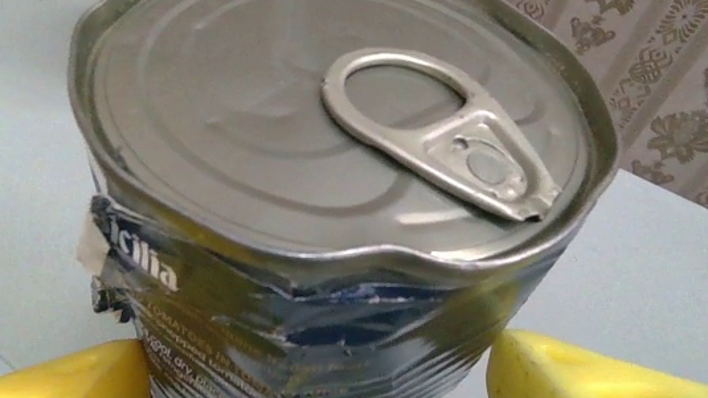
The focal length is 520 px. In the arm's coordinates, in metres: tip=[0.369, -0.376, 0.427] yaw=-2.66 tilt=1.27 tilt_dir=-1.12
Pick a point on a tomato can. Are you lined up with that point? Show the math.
Tomato can: pixel (331, 159)
Spot straight below the gripper: (318, 361)
Error right in the picture ~ -0.004 m
Error up in the picture ~ 0.002 m
Picture right, in the arm's axes = (cos(yaw), sin(yaw)) = (cos(-2.66), sin(-2.66)) = (-0.886, -0.463)
Picture up, in the arm's axes = (-sin(yaw), cos(yaw)) = (0.463, -0.886)
Move = error right * picture right + error up * picture up = -0.004 * (-0.886, -0.463) + 0.002 * (0.463, -0.886) = (0.004, 0.000) m
New position = tip + move = (0.369, -0.376) + (0.004, 0.000) = (0.373, -0.376) m
Distance to move = sqrt(0.004**2 + 0.000**2) = 0.004 m
Lined up (within 0.02 m)? 0.004 < 0.02, so yes
